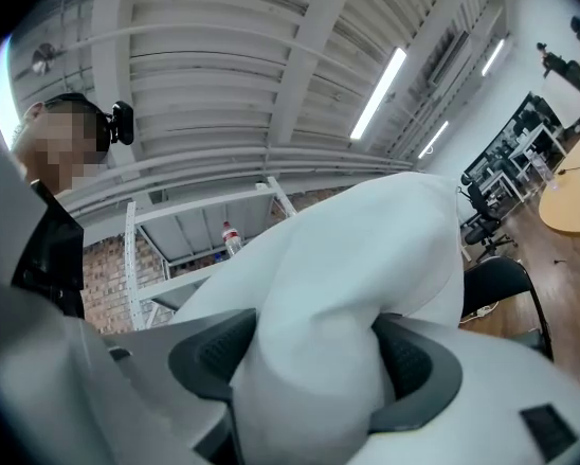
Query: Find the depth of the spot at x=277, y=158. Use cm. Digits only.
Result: 198
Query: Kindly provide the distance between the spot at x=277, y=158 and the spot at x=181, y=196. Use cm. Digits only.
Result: 130
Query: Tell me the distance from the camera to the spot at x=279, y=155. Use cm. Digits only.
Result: 196
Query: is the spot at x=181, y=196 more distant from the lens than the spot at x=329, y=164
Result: no
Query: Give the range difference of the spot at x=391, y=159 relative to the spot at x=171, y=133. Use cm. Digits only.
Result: 178
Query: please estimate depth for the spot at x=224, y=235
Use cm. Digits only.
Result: 98
